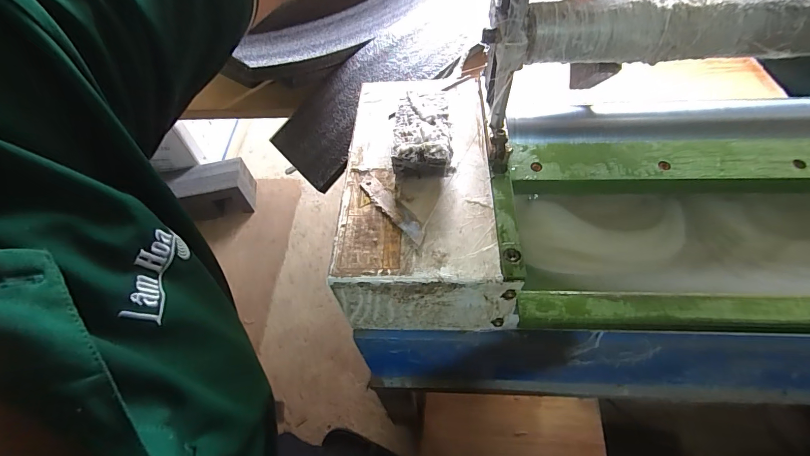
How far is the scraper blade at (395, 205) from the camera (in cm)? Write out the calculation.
Endpoints: (362, 178), (423, 238)
Actual span ≈ 8.2 cm
Apparent span = √((423 - 362)² + (238 - 178)²) = 86 px
Focal length ≈ 360 px
Distance from the camera = focal length × actual span / apparent span = 360 × 8.2 / 86 = 34.3 cm
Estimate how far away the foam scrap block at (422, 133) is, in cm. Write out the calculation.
Endpoints: (423, 93), (423, 175)
Actual span ≈ 8.5 cm
Apparent span = 175 - 93 = 82 px
Distance from the camera = focal length × actual span / apparent span = 360 × 8.5 / 82 = 37.3 cm
